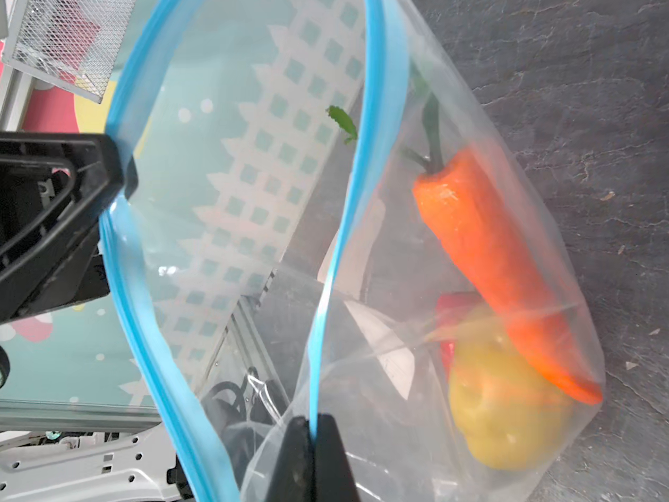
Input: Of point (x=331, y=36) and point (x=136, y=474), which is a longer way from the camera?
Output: Point (x=331, y=36)
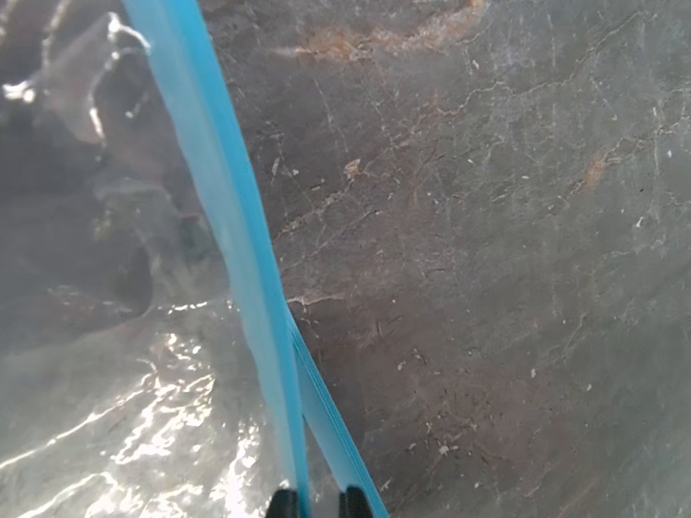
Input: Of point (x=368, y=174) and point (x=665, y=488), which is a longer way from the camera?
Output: Point (x=665, y=488)
